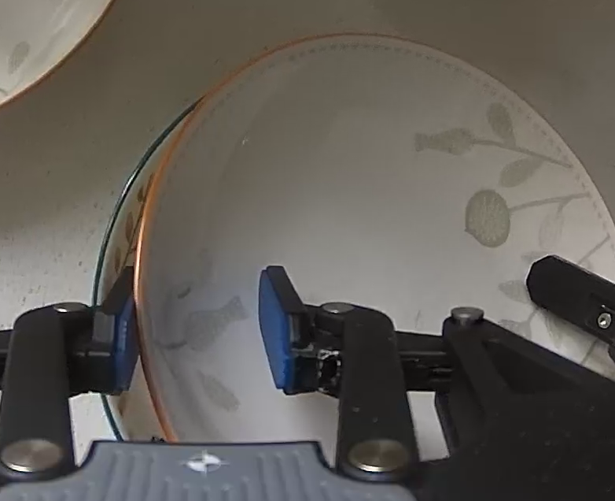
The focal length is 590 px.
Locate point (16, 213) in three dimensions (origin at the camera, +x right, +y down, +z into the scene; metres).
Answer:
(-0.101, -0.010, 0.188)

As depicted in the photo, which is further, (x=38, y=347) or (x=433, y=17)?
(x=433, y=17)

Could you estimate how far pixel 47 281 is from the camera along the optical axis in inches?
7.45

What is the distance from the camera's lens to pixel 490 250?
8.85 inches

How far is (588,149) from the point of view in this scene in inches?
11.31

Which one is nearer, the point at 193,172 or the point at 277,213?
the point at 193,172

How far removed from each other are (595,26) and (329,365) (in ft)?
0.997

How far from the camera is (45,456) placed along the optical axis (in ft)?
0.201

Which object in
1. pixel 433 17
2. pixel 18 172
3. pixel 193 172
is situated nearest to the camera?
pixel 193 172

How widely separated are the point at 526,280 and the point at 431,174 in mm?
57

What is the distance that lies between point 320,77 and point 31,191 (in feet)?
0.356

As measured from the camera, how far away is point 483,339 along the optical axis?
101 mm

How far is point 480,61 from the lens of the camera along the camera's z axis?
26.9 centimetres

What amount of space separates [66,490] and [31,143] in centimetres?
16.8

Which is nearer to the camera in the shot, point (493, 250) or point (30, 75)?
point (30, 75)

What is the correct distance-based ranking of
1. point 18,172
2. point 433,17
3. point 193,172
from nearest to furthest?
point 193,172
point 18,172
point 433,17

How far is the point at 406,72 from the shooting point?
0.658 feet

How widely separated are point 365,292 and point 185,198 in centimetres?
8.0

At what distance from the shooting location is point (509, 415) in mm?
73

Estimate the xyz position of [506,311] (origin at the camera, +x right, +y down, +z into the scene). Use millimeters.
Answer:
(79, 26, 224)

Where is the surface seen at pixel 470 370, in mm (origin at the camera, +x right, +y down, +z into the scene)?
(26, 19, 90)

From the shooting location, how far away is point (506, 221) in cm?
22.3

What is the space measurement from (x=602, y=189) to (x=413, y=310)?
14.5 centimetres
